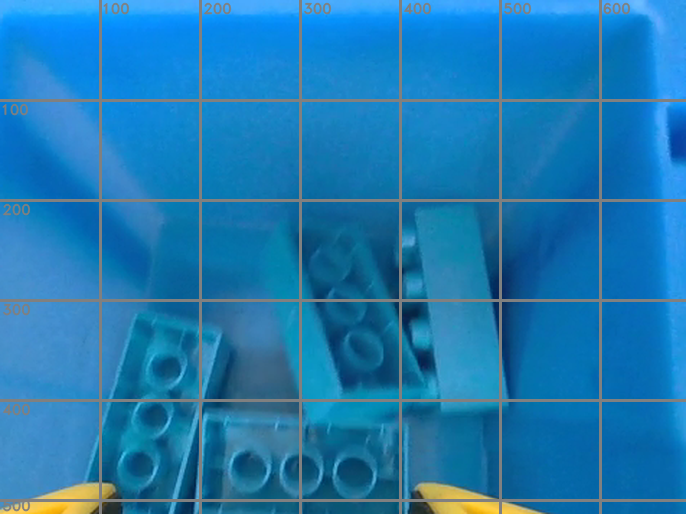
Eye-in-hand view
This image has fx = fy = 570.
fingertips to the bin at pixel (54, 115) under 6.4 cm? No.
